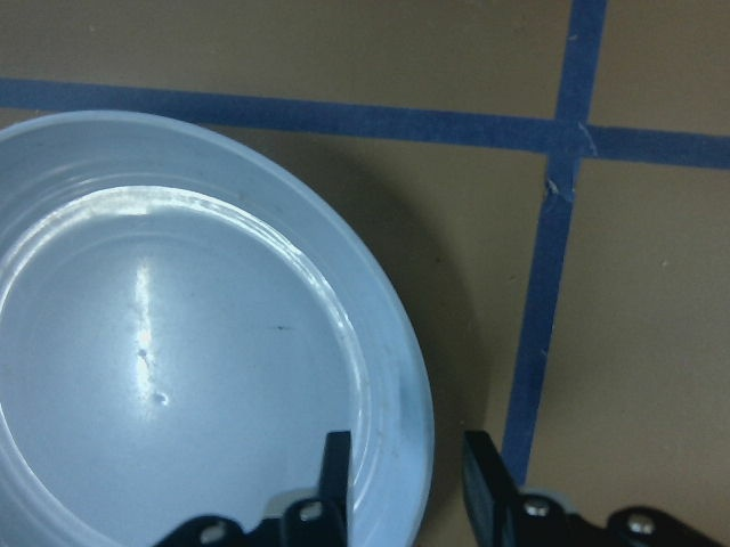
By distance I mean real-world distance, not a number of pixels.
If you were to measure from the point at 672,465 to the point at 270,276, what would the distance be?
0.148 m

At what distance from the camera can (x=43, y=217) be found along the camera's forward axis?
0.183 metres

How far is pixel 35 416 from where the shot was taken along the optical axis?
198 mm

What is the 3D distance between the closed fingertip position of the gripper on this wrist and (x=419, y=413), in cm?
1.7

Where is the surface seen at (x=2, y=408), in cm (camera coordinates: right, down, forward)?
(-13.8, 5.0, 19.9)

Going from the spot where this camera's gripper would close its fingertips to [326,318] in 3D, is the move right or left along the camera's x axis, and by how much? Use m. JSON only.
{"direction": "left", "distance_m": 0.025}

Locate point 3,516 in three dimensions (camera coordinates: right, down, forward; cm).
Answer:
(-14.3, 9.5, 20.7)

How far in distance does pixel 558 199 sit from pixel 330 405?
101mm

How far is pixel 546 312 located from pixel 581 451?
0.051 m

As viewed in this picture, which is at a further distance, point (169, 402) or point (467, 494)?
point (169, 402)

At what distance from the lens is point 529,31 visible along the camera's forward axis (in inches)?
6.17

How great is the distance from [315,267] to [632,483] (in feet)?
0.427

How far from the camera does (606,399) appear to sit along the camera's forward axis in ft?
0.574

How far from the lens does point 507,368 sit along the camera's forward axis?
6.98 inches

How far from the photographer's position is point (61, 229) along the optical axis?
0.602 ft

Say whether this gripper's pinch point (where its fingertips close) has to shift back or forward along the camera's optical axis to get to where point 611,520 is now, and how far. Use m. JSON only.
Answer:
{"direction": "back", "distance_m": 0.054}

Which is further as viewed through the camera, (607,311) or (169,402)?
(169,402)

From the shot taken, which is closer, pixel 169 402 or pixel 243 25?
pixel 243 25

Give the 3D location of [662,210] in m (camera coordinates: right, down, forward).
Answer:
(0.090, -0.020, 0.162)

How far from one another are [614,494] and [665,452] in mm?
22

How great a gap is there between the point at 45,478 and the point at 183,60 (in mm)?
165

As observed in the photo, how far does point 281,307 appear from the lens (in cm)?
17.7

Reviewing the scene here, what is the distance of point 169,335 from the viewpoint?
0.185 meters

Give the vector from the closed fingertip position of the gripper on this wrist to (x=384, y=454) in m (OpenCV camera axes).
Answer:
(-0.006, 0.003, 0.019)

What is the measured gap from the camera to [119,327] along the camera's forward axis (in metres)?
0.187
